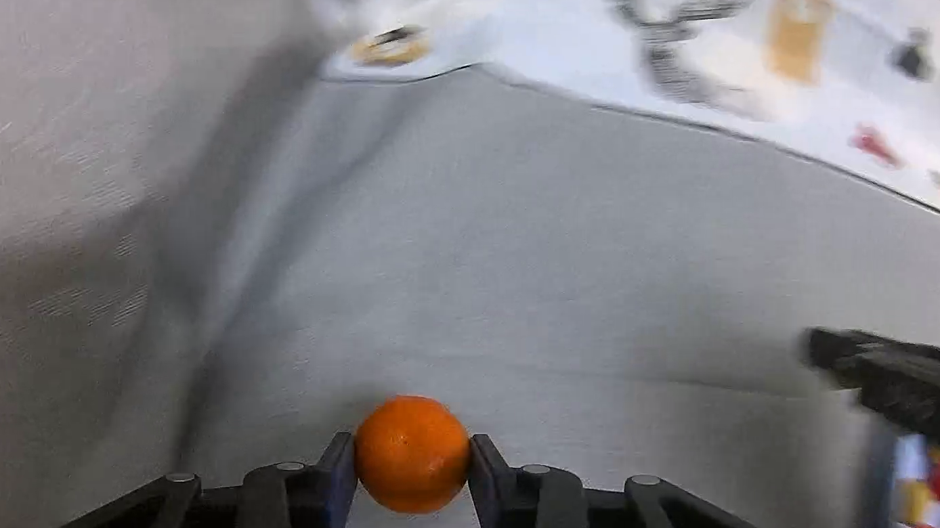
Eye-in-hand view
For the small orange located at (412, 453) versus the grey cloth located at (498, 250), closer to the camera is the small orange.
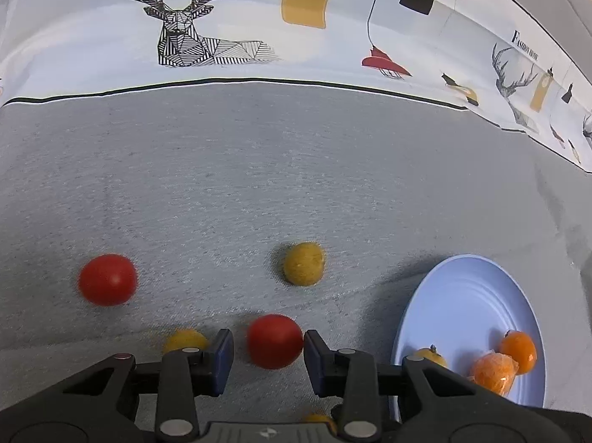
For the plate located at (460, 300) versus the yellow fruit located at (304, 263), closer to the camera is the yellow fruit.
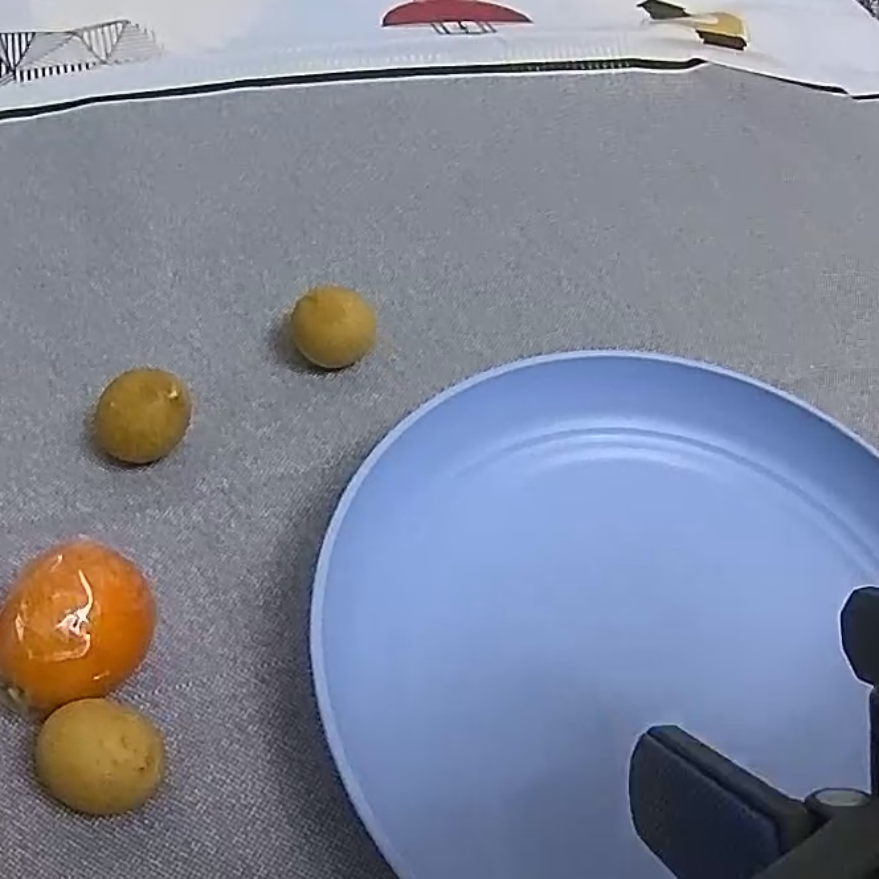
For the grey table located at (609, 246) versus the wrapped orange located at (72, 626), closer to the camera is the wrapped orange.
